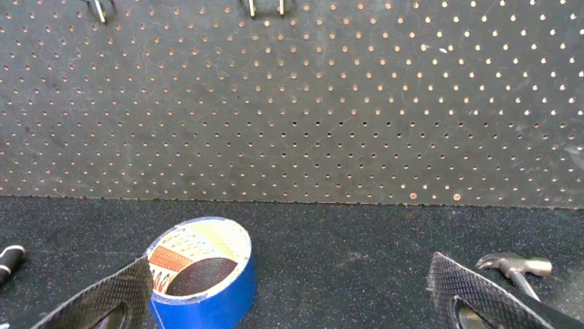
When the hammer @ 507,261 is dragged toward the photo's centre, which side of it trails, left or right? Right
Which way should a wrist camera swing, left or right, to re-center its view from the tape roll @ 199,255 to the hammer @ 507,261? Right
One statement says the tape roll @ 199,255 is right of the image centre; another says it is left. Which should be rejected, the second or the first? The first
